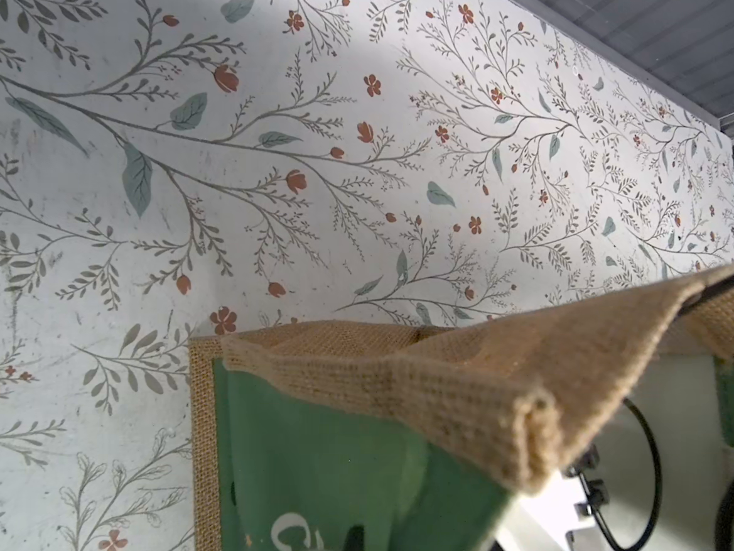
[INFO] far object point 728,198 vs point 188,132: point 728,198
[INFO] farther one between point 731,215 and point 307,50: point 731,215
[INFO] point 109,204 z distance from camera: 25 cm
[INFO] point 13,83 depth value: 23 cm
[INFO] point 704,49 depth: 58 cm
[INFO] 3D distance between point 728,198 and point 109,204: 84 cm
